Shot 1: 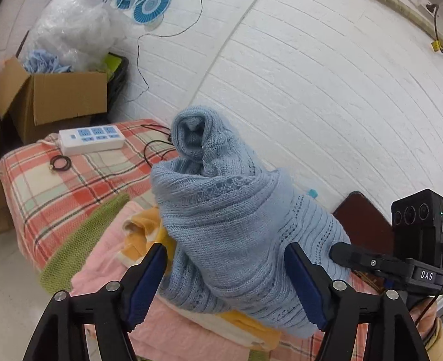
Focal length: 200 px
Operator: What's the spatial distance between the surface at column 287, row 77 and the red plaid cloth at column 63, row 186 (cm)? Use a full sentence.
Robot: The distance separating the surface at column 287, row 77 and the red plaid cloth at column 63, row 186 is roughly 62.0 cm.
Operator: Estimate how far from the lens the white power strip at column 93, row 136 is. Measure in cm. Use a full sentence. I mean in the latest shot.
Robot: The range from the camera to the white power strip at column 93, row 136 is 40.0 cm.
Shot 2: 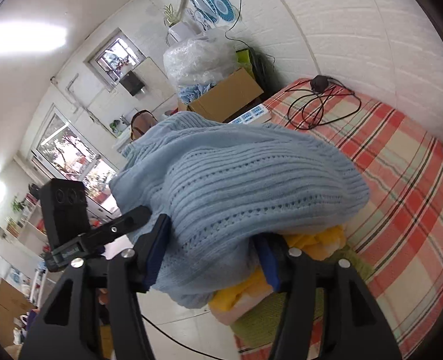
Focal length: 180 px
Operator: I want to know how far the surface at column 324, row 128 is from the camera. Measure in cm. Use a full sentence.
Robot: The scene depth at the surface at column 324, row 128 is 38.4 cm.
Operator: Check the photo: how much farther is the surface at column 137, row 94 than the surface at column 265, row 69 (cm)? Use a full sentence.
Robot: In this image, the surface at column 137, row 94 is behind the surface at column 265, row 69 by roughly 83.1 cm.
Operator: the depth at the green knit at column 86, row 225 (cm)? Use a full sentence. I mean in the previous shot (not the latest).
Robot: The green knit at column 86, row 225 appears at a camera distance of 26.4 cm.
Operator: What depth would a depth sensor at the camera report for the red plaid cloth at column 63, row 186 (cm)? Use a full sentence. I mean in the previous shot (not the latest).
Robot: The image puts the red plaid cloth at column 63, row 186 at a depth of 29.3 cm.
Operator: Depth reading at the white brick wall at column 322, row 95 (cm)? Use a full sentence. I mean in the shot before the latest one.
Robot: Along the camera's viewing axis, the white brick wall at column 322, row 95 is 49.6 cm out.
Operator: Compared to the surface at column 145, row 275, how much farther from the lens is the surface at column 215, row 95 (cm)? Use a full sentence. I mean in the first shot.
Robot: Subtracting the depth of the surface at column 145, row 275 from that of the surface at column 215, row 95 gives 51.8 cm.
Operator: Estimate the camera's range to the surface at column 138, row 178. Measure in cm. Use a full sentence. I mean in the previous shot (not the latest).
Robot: The distance between the lens and the surface at column 138, row 178 is 40.7 cm.
